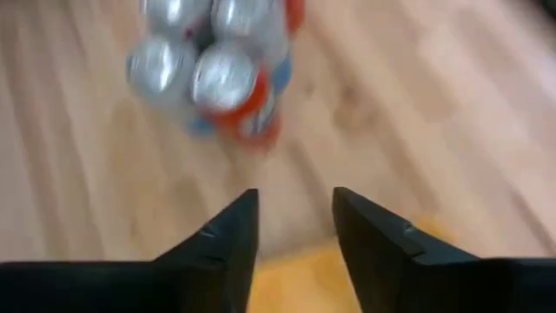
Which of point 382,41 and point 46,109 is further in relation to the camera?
point 46,109

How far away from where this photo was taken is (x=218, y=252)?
0.200ft

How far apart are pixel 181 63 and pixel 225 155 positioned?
128 mm

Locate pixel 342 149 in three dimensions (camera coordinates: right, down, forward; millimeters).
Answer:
(74, -6, 316)

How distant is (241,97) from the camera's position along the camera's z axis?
0.215 metres

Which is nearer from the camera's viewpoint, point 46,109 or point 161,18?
point 161,18

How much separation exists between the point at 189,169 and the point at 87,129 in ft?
0.507

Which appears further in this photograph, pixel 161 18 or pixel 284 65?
pixel 284 65

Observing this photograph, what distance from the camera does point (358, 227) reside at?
8.3cm

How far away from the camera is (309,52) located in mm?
345

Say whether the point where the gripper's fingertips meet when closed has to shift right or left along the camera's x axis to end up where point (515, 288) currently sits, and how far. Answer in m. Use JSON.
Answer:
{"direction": "right", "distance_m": 0.021}

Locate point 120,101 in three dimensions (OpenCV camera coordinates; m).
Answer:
(-0.203, -0.070, 0.367)

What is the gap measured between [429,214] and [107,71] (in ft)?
1.418

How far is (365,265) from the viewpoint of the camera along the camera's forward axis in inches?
3.12

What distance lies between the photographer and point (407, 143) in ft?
1.010

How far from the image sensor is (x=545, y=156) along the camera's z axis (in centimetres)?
28.6

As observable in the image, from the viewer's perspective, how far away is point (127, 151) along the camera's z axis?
0.352 meters

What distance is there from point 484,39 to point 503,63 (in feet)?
0.115

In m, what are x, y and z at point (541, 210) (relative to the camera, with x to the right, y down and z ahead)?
(0.262, 0.055, 0.277)

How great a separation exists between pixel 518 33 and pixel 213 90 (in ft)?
1.136

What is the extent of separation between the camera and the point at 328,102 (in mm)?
329

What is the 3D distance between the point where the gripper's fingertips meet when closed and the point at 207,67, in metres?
0.153

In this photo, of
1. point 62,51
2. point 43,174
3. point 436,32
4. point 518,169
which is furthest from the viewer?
point 62,51

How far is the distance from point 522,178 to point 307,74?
250 millimetres

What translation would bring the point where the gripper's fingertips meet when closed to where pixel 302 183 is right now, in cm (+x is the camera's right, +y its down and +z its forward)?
(1.9, 1.2, 20.6)

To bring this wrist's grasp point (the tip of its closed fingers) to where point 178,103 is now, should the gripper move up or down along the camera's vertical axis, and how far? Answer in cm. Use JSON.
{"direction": "up", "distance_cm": 6.4}

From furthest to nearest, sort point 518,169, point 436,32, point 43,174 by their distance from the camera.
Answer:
1. point 43,174
2. point 436,32
3. point 518,169
